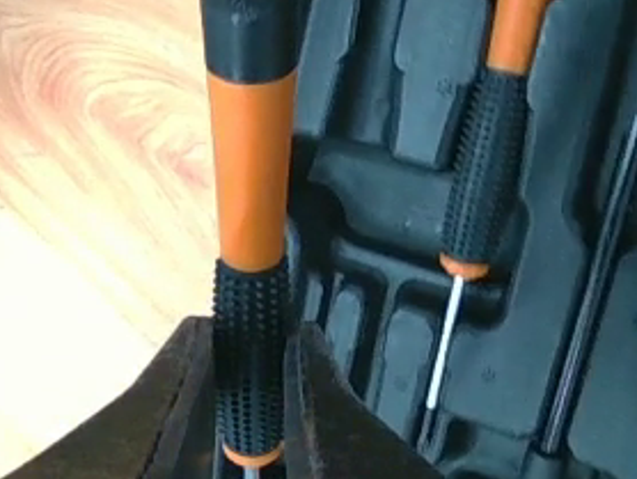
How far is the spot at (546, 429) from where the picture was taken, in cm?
20.0 cm
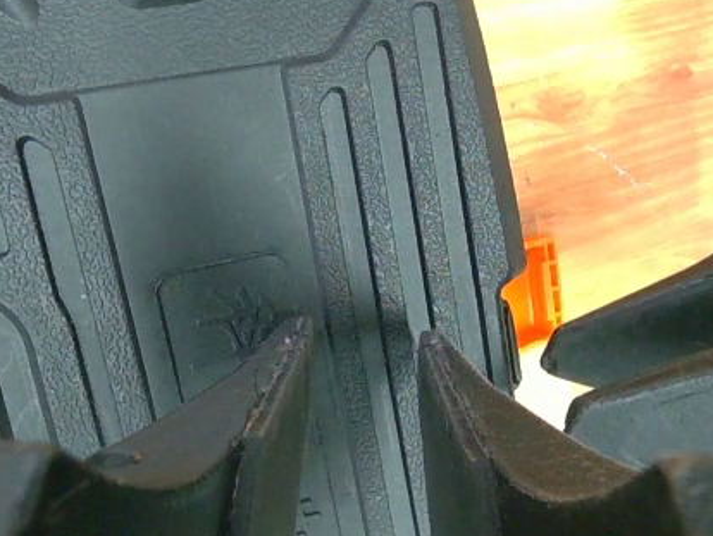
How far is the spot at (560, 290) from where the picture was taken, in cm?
23.6 cm
